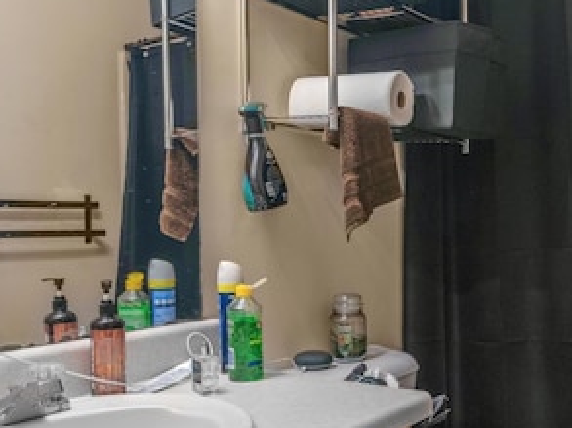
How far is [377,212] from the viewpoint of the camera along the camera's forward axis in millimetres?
1905

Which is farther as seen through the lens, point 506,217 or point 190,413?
point 506,217

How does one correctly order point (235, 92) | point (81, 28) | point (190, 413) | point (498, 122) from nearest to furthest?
point (190, 413) < point (81, 28) < point (235, 92) < point (498, 122)

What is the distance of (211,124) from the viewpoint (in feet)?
4.82

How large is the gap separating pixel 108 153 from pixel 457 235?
1.12 metres

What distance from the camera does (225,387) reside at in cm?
123

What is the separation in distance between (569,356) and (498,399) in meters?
0.25

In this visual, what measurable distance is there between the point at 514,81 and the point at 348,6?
617 millimetres

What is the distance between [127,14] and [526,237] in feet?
4.01

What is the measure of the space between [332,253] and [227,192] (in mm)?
379

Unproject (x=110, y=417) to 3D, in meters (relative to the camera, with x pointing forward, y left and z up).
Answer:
(1.07, 0.26, -0.31)

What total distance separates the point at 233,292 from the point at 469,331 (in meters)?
0.94

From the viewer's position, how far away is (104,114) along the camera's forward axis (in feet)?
4.23

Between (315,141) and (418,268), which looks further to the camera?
(418,268)

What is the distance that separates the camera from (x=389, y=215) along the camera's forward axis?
195 cm

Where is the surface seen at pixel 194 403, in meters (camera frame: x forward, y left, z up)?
(1.08, 0.14, -0.30)

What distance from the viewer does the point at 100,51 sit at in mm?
1285

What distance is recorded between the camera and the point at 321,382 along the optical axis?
4.06 feet

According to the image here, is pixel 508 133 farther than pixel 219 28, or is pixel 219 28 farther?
pixel 508 133

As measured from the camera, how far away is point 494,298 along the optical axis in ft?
6.36

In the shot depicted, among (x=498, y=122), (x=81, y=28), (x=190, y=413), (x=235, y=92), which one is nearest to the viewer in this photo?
(x=190, y=413)

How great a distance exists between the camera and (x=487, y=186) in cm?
195

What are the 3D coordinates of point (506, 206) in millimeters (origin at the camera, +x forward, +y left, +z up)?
(1907, -654, 23)
